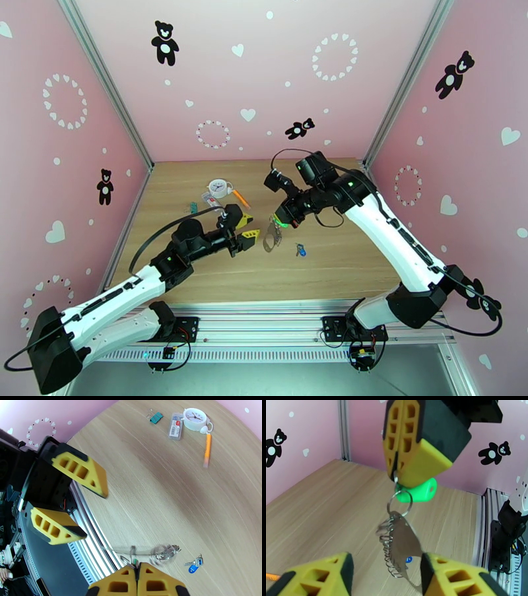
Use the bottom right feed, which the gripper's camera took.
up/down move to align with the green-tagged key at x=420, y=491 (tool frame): Up: 11 mm
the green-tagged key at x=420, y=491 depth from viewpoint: 135 mm
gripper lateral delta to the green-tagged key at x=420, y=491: Right: 25 mm
